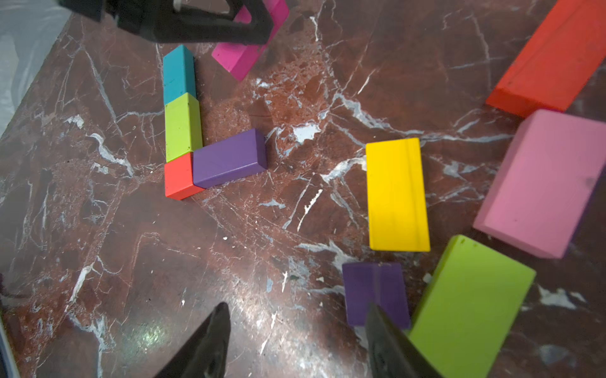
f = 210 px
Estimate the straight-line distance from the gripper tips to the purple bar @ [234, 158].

Looks like 11.1 cm.

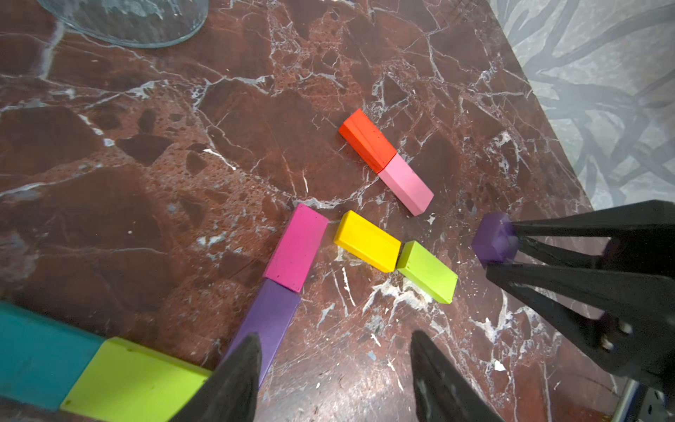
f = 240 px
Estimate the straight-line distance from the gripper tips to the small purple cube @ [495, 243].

Looks like 12.6 cm.

